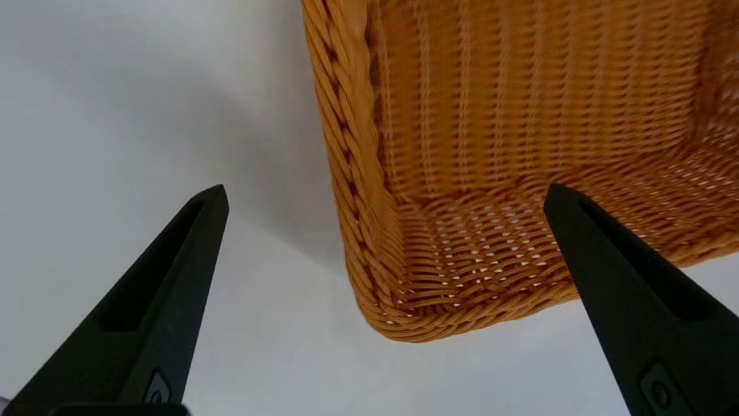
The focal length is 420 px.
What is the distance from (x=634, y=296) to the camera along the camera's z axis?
0.277 feet

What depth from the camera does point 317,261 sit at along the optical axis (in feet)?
0.92

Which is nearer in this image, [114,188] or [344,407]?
[114,188]

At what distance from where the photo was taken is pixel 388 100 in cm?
24.2

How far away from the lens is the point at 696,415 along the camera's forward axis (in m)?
0.07

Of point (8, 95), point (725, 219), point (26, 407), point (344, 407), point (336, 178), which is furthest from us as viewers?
point (344, 407)

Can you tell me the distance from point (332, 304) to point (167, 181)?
0.13 m

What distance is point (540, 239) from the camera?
24.5 centimetres

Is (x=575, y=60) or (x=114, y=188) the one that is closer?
(x=114, y=188)

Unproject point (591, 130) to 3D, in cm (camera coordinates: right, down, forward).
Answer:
(14.6, -5.1, 28.1)

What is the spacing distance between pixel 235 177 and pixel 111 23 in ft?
0.32

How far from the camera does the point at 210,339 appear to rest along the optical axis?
0.28 metres

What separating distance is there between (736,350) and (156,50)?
25.0 cm

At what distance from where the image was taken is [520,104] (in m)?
0.26

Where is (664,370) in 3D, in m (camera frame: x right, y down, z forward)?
(0.053, 0.029, 0.076)

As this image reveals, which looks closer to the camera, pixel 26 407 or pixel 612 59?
pixel 26 407

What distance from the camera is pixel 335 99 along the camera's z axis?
0.16m

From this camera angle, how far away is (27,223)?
0.23 meters

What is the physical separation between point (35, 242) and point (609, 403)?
48.2 cm

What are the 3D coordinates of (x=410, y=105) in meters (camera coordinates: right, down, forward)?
(0.024, -0.059, 0.246)

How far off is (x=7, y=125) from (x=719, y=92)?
1.404 ft

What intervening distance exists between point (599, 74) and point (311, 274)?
0.737 feet

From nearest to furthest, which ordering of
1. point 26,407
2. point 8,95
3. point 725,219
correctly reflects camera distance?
point 26,407
point 8,95
point 725,219
